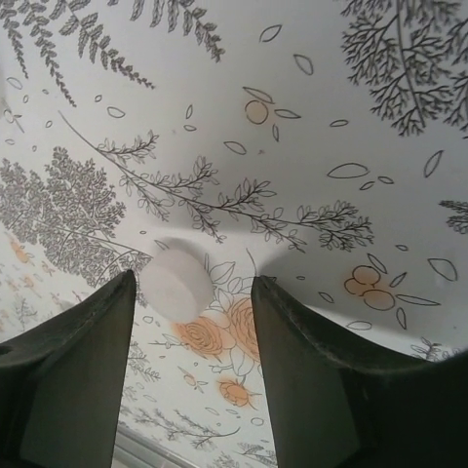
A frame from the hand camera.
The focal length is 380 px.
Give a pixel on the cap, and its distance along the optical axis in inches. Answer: (175, 281), 6 inches
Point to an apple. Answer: No apple in view, so I can't say.
